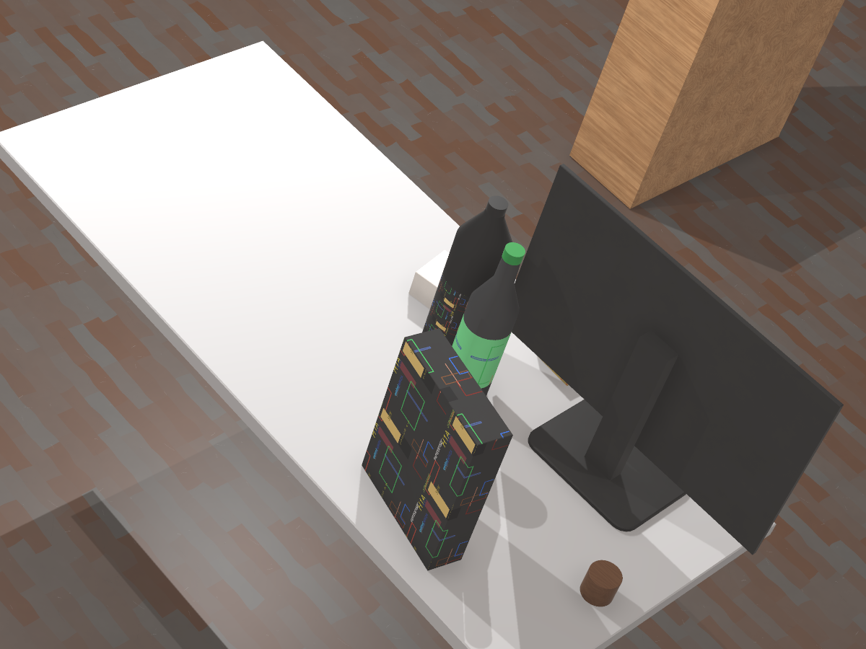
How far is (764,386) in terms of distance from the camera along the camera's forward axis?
2.57 m

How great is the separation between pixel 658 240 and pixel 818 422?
1.98 m

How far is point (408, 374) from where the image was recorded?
2577 mm

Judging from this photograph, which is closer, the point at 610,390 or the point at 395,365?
the point at 395,365

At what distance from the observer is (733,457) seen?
2.67m

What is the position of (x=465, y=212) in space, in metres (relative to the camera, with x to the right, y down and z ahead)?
(0.076, -0.261, 4.384)

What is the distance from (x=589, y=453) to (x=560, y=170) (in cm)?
44.5

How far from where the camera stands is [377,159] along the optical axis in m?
3.24

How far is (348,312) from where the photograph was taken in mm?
2967

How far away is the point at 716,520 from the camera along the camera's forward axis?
2742mm

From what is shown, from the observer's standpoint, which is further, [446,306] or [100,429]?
[100,429]

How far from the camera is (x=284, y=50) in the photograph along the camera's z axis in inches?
182.58

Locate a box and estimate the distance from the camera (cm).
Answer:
(435,448), 255.6 cm

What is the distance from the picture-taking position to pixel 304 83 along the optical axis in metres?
3.33

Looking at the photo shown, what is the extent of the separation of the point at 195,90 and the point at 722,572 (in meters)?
1.46

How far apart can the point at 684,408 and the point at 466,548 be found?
1.216 feet

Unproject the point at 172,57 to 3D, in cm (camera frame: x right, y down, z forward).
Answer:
(-62.4, -64.0, 451.7)

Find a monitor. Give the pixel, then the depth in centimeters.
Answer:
(658, 377), 267.7 centimeters

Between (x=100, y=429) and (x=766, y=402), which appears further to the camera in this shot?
(x=100, y=429)
